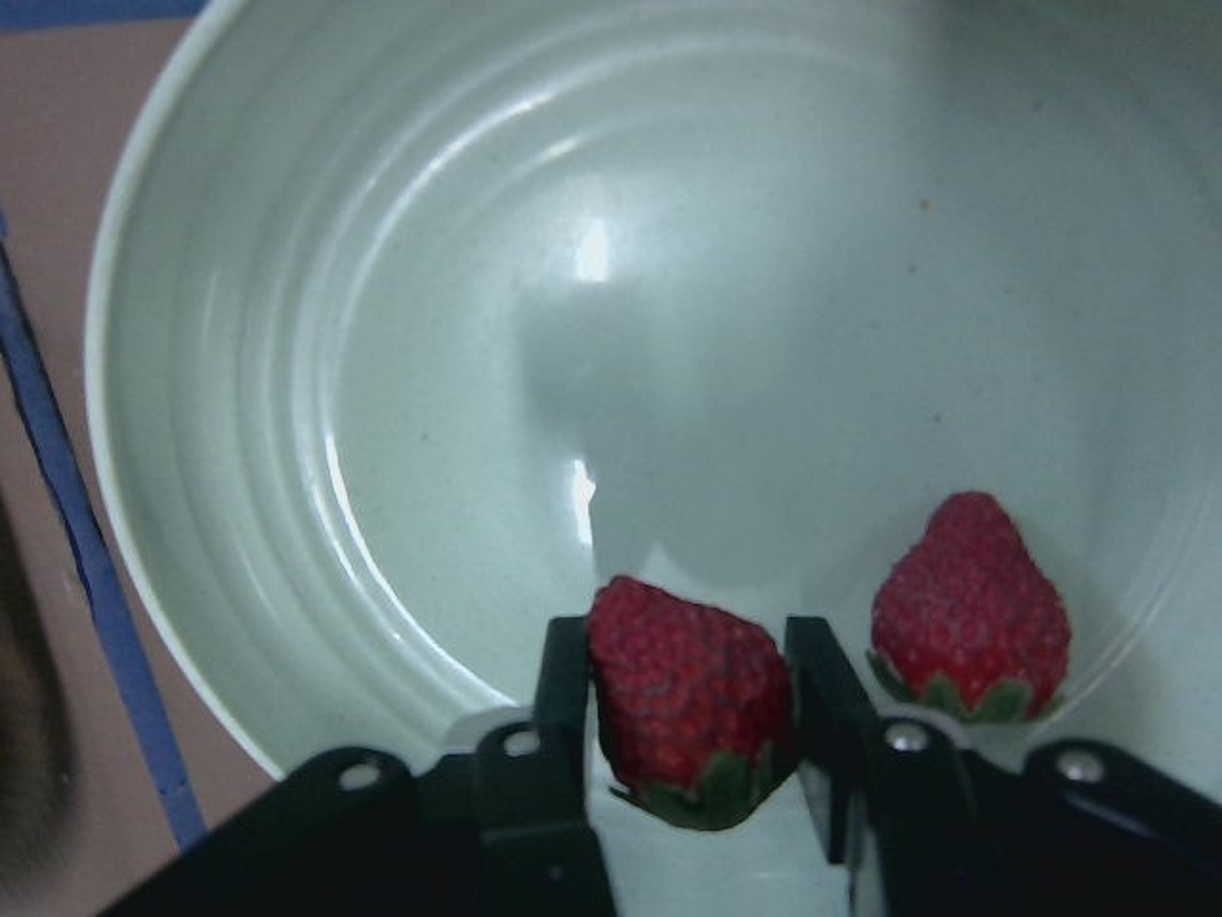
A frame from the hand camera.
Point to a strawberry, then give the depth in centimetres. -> column 692, row 694, 13.1cm
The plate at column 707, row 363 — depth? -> about 14.6cm
